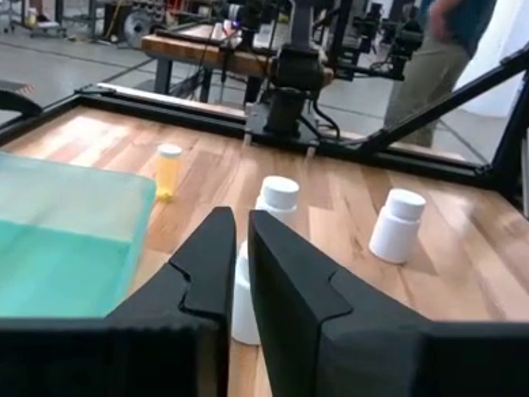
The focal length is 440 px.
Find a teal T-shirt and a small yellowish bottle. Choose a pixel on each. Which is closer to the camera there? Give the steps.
Teal T-shirt: at (475, 18), depth: about 164.2 cm
Small yellowish bottle: at (169, 151), depth: about 53.4 cm
Comparison: 53.4 < 164.2
Answer: small yellowish bottle
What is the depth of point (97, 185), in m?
0.414
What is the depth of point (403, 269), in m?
0.460
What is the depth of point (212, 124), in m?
0.776
